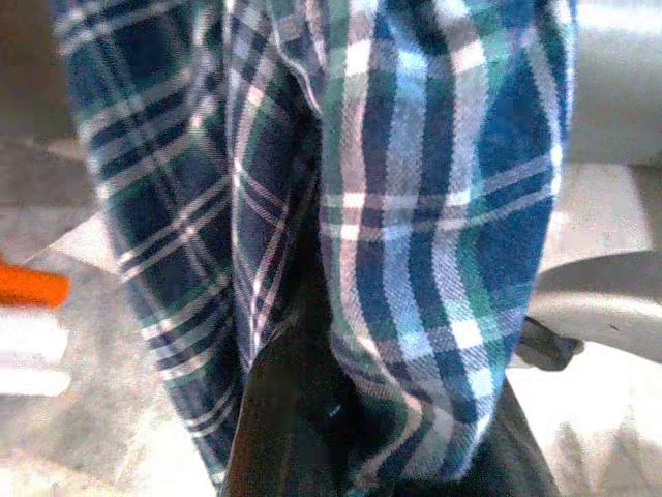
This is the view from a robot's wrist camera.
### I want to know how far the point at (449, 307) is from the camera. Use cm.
5.6

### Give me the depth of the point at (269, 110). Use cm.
7.4

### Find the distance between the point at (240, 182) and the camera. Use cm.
7.8

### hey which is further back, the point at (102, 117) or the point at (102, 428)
point at (102, 428)

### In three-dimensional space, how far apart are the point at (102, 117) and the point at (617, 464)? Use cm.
95.6

